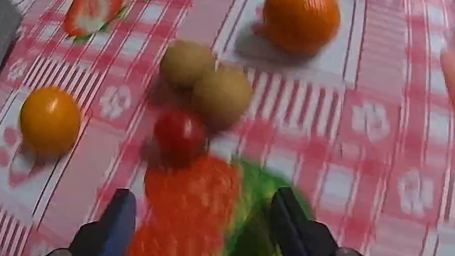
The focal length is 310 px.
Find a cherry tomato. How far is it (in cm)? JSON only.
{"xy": [180, 134], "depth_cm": 12.8}
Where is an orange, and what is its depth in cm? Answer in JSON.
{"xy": [50, 113], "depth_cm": 13.6}
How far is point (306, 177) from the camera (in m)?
0.127
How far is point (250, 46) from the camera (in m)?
0.160
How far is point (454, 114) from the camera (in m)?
0.119
